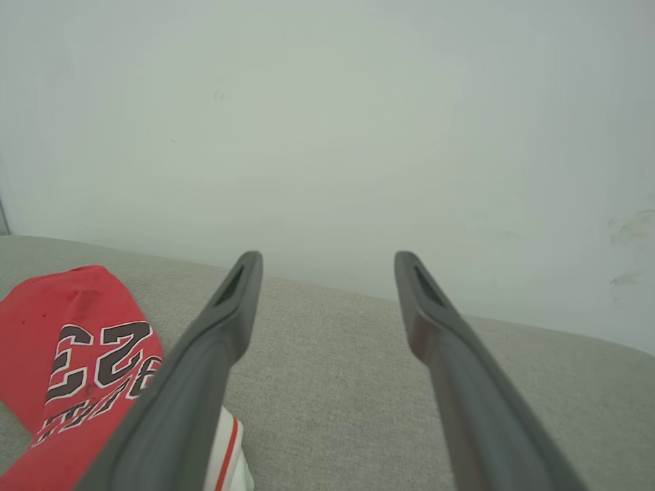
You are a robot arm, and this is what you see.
* **the spot at column 21, row 403 range from camera:** 9.4in
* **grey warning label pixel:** grey warning label not visible
* **the spot at column 138, row 286 vs the spot at column 74, row 412 closest:** the spot at column 74, row 412
* **closest between the garment near column 59, row 328 and the spot at column 252, row 443:** the spot at column 252, row 443
